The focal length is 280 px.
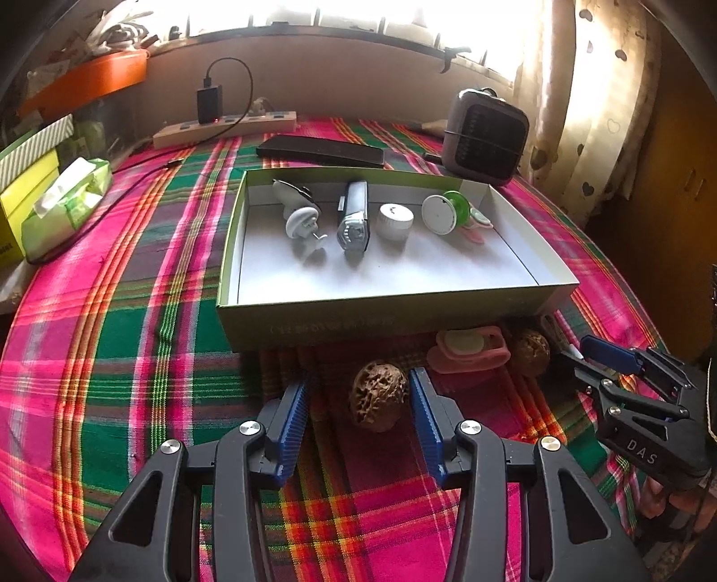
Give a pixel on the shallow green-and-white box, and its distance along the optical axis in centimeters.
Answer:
(386,320), 13.2 centimeters

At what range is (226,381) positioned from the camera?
0.121 meters

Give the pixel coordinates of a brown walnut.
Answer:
(379, 396)

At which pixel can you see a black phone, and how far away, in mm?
(321, 152), 292 mm

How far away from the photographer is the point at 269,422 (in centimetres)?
8.1

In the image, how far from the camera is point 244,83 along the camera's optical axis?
39.2 cm

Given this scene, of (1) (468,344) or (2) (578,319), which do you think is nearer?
(1) (468,344)

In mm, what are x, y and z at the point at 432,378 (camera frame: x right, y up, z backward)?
(39, -39, -139)

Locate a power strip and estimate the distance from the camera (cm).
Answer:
[222,124], 33.3 cm

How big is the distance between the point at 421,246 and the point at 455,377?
0.109 m

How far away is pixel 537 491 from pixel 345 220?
0.560 feet

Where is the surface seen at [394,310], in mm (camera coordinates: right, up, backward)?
(17, -3, -127)

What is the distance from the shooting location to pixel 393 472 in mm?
105

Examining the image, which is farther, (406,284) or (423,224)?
(423,224)

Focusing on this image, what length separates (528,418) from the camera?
0.128m

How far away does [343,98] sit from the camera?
0.470 meters

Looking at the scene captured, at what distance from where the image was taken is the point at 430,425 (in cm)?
8.0

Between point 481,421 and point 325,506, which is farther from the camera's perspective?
point 481,421

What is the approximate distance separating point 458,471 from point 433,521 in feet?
0.182

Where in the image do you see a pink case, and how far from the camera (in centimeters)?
[468,352], 12.7 centimeters

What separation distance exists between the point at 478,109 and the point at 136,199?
1.387ft

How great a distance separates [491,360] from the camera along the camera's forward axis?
134 millimetres
